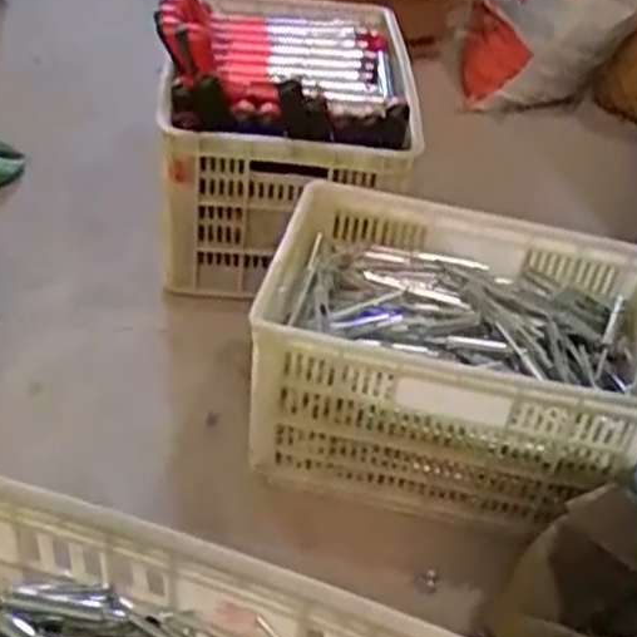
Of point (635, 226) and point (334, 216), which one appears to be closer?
point (334, 216)

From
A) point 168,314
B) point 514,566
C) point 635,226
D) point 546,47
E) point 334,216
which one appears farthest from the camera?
point 635,226

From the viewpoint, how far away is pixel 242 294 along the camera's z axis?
1322mm

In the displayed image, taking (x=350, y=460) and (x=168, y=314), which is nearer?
(x=350, y=460)

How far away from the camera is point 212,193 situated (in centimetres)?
128.7

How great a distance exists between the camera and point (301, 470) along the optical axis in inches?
43.78

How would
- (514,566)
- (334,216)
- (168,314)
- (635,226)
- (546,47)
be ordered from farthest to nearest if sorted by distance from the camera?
(635,226) > (546,47) > (168,314) > (334,216) > (514,566)

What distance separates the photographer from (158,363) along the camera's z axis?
130.4 centimetres

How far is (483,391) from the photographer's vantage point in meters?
0.969

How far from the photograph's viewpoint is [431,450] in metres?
1.051

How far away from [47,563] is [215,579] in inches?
6.33

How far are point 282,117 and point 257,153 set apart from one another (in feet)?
0.358

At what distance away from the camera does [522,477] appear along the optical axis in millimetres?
1050

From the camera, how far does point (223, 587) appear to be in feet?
2.320

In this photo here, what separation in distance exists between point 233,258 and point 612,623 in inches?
28.24

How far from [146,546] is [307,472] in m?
0.427

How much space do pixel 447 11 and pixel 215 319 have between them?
119.7 centimetres

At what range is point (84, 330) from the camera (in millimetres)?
1328

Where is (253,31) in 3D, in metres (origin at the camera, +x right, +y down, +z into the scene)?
(-0.093, -0.412, 1.337)

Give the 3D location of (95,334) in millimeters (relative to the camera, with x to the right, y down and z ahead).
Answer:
(-321, 23, 1325)

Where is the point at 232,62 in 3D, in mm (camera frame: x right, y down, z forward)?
(-120, -360, 1303)

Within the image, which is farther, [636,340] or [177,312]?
[177,312]

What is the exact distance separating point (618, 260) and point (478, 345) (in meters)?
0.231
